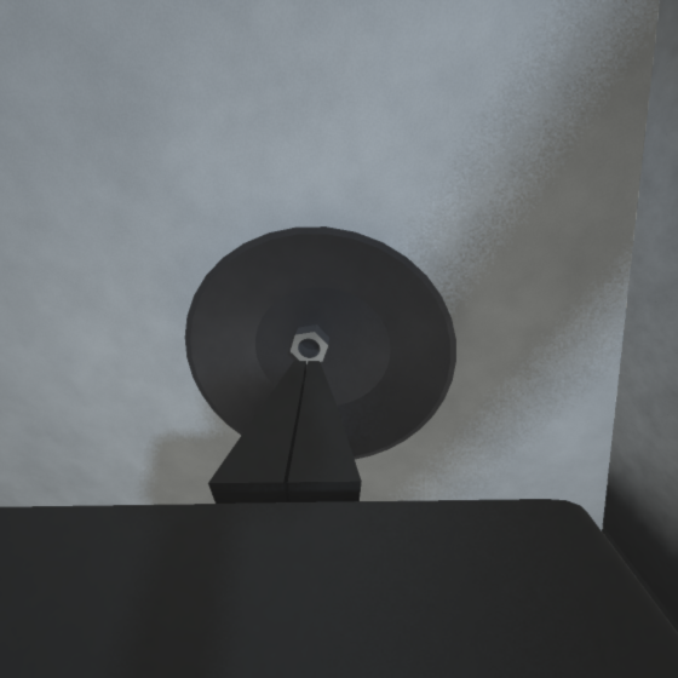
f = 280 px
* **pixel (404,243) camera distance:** 14.4 centimeters
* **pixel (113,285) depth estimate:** 16.1 centimeters
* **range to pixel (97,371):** 19.0 centimeters
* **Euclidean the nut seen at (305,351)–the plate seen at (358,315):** 3.8 centimeters
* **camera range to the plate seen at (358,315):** 15.9 centimeters
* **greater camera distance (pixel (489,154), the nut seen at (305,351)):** The nut seen at (305,351)
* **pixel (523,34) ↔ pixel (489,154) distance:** 3.9 centimeters
